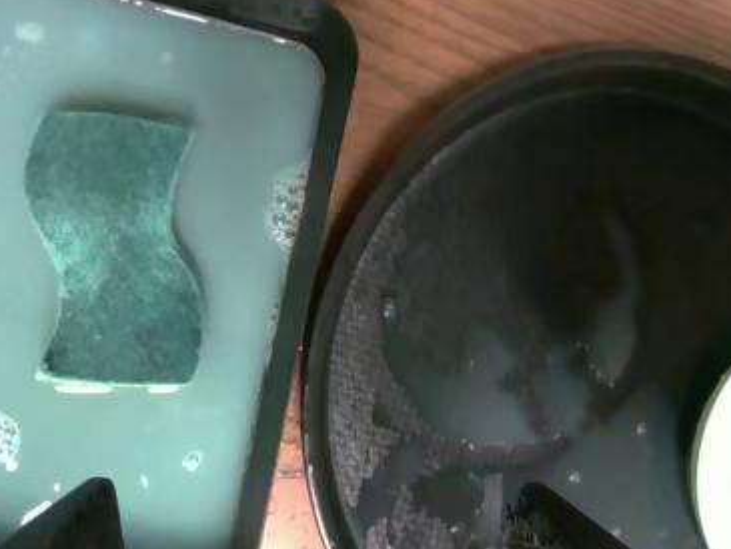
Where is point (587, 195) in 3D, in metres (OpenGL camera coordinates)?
(0.117, 0.042, -0.357)

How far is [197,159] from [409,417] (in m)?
0.162

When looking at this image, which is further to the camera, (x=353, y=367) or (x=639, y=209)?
(x=639, y=209)

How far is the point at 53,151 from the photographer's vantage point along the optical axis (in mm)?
272

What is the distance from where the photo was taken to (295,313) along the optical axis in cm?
30.1

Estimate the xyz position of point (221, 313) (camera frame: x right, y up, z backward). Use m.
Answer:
(-0.068, -0.018, -0.302)

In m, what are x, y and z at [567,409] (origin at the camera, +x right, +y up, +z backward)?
(0.106, -0.071, -0.350)

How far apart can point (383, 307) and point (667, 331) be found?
16.3 centimetres

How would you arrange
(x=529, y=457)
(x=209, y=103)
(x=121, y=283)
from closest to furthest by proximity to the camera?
1. (x=121, y=283)
2. (x=209, y=103)
3. (x=529, y=457)

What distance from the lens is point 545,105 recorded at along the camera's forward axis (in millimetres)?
351

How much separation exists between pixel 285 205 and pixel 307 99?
0.053 m

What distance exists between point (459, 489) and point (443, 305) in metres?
0.094

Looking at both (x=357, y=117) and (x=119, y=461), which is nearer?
(x=119, y=461)

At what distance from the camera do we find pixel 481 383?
336mm

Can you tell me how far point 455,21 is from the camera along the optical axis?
343 millimetres

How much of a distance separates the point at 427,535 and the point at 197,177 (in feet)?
0.687

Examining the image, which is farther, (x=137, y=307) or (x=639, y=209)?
(x=639, y=209)

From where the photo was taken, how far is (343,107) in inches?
12.02

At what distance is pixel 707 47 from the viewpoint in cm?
38.6

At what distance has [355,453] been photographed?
316 millimetres

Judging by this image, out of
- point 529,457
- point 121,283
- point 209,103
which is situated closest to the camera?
point 121,283

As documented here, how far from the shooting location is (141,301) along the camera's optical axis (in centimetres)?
27.2

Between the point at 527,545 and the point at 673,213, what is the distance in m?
0.325
